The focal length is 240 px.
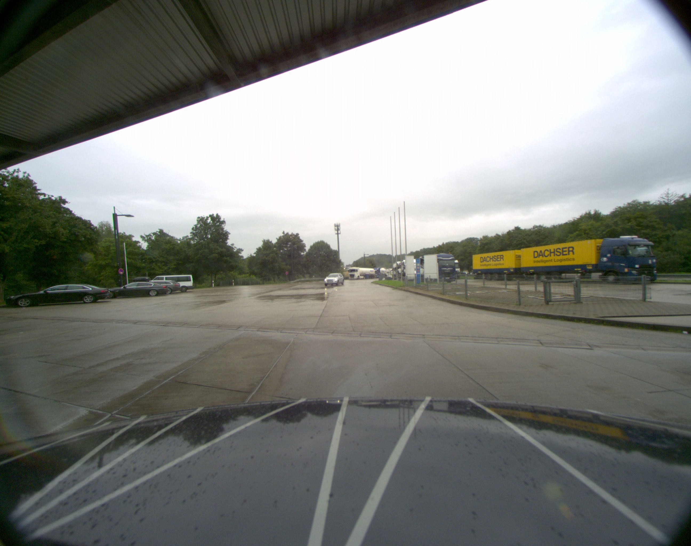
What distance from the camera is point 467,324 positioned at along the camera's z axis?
7.46 m

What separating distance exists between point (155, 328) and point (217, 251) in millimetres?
36215

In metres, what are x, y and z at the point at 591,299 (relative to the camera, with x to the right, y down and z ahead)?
(10.37, 1.01, 10.29)

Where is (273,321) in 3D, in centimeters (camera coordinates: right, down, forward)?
(-264, 164, 879)

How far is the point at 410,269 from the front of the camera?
24.1 m

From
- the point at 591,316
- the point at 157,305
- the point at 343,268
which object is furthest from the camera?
the point at 343,268

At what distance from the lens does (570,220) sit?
130 ft

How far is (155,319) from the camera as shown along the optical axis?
32.7 feet

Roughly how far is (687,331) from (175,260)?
1980 inches

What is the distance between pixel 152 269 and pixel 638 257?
60.5 meters

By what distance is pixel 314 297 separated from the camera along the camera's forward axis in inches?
676

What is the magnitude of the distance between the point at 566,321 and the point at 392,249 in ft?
98.8

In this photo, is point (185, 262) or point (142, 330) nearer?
point (142, 330)

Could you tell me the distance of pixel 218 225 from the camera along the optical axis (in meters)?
44.5

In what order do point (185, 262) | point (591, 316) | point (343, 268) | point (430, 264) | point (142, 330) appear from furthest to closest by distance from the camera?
1. point (343, 268)
2. point (185, 262)
3. point (430, 264)
4. point (142, 330)
5. point (591, 316)

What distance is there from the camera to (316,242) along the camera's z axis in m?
67.4

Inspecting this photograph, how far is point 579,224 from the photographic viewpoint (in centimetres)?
3899

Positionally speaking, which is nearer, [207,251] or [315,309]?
[315,309]

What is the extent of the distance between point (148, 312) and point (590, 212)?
58.8 metres

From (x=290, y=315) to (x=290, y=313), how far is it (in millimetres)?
770

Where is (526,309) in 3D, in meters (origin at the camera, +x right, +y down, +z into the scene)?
(6.41, 1.22, 8.64)

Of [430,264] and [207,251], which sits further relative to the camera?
[207,251]

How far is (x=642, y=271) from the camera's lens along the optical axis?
19423 millimetres
